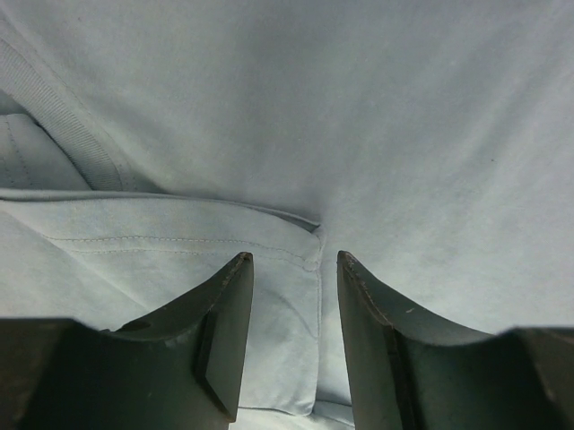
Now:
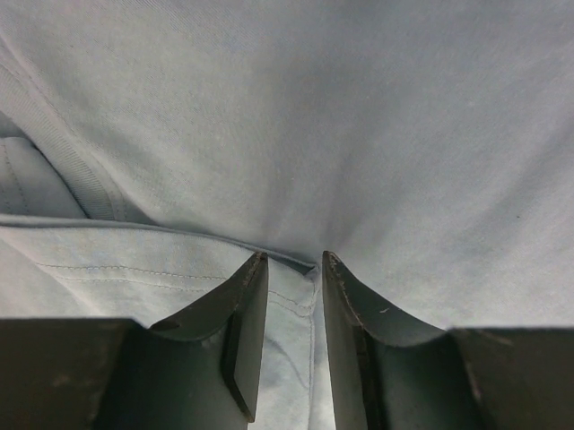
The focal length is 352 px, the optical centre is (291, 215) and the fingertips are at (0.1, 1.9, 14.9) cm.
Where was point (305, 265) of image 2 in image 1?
[311, 223]
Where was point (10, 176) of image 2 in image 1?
[14, 153]
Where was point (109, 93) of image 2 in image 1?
[118, 66]
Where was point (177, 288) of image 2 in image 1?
[193, 252]
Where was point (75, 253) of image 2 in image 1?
[91, 226]
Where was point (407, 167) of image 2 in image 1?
[400, 122]
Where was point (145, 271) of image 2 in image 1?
[161, 239]
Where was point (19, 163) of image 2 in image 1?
[23, 140]
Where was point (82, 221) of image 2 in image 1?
[96, 193]
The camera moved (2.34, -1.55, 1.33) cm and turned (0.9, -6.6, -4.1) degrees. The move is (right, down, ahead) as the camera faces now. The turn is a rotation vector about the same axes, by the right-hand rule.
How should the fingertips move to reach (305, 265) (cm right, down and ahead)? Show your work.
Same point in image 1: (311, 223)
Lens distortion: small
Without the rotation = (311, 223) rotated by (-0.9, 6.6, 4.1) degrees = (351, 232)
Parallax in x = 351 - 305 = 46 px
Pixels from centre = 351 - 291 = 60 px
Depth = (focal length × move right - pixels from centre × move ahead) / parallax = (352 × 2.34 - 60 × 1.33) / 46 = (823.68 - 79.8) / 46 = 743.88 / 46 = 16.2 cm
Right of the camera = (x - centre x) × depth / focal length = (305 - 291) × 16.2 / 352 = 0.6 cm
Down from the camera = (y - centre y) × depth / focal length = (265 - 215) × 16.2 / 352 = 2.3 cm
Offset = (right, down, depth) - fingertips = (0.6, 2.3, 16.2) - (0.1, 1.9, 14.9) = (0.5, 0.4, 1.3) cm
Would closing now pinch that exact spot? maybe
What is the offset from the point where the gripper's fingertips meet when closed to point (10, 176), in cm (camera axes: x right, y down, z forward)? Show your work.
Same point in image 1: (14, 153)
Lens distortion: small
Without the rotation = (14, 153) rotated by (-0.9, 6.6, 4.1) degrees = (79, 147)
Parallax in x = 79 - 10 = 69 px
Pixels from centre = 79 - 291 = -212 px
Depth = (focal length × move right - pixels from centre × move ahead) / parallax = (352 × 2.34 - (-212) × 1.33) / 69 = (823.68 - (-281.96)) / 69 = 1105.64 / 69 = 16.0 cm
Right of the camera ≈ -13.0 cm
Down from the camera ≈ -1.8 cm
Offset = (right, down, depth) - fingertips = (-13.0, -1.8, 16.0) - (0.1, 1.9, 14.9) = (-13.1, -3.7, 1.1) cm
Would closing now pinch that exact spot? no
